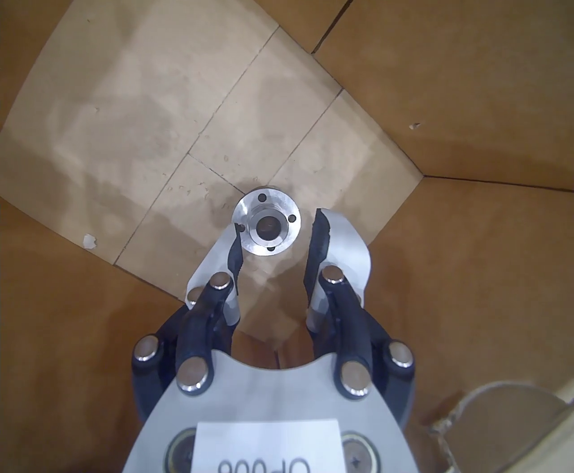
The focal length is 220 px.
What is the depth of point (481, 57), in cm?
7.1
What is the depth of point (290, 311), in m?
0.212
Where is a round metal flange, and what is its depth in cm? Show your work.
Location: (267, 227)
Edge pixels: (254, 189), (280, 252)
Size in pixels = √((280 − 254)² + (252 − 189)²) = 68 px
True size ≈ 5.5 cm
Depth = focal length × true size ÷ size in pixels = 220 × 5.5 ÷ 68 = 17.8 cm
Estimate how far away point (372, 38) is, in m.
0.099
